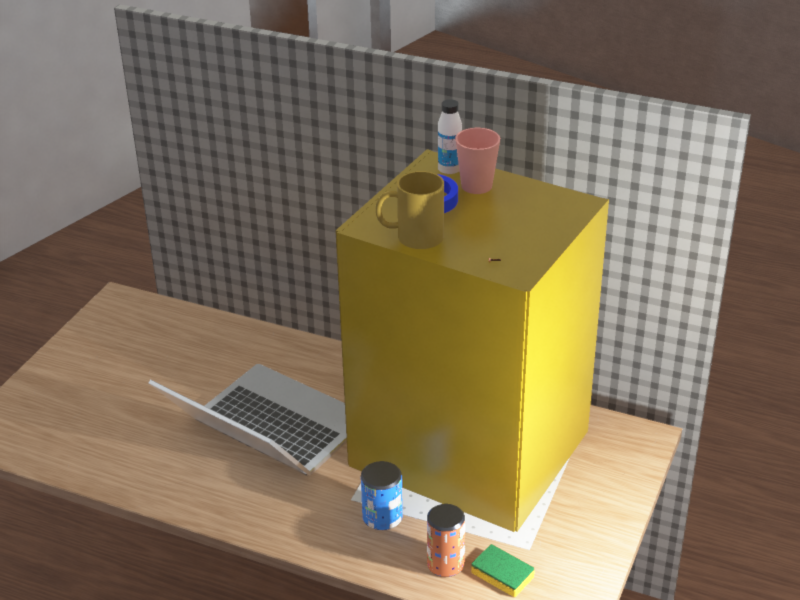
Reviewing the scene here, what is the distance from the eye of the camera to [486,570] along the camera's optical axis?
2.306 m

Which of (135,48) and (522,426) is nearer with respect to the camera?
(522,426)

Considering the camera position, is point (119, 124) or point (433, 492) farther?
point (119, 124)

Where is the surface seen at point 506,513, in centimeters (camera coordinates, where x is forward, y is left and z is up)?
(239.3, -19.2, -38.6)

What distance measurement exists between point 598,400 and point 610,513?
516 millimetres

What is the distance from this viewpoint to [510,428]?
2.272 m

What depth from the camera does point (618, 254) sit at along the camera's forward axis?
2.694 metres

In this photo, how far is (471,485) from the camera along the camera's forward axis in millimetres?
2402

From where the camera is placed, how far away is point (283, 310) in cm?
316.9

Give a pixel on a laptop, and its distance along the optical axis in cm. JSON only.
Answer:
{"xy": [274, 416], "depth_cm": 266.2}

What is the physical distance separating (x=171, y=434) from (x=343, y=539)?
1.500 feet

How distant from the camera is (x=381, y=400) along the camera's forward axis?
2.407 m

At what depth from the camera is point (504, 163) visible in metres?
2.683

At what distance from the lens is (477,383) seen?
2.256 metres

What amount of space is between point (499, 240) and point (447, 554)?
55.1cm

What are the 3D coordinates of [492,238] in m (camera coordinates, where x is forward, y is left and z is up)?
(2.217, -0.155, 0.103)

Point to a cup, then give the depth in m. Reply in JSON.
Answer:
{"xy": [477, 158], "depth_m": 2.279}

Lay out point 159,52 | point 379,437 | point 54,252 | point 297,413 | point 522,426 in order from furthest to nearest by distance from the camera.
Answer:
point 54,252 → point 159,52 → point 297,413 → point 379,437 → point 522,426

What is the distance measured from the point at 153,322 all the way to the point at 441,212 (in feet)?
3.291
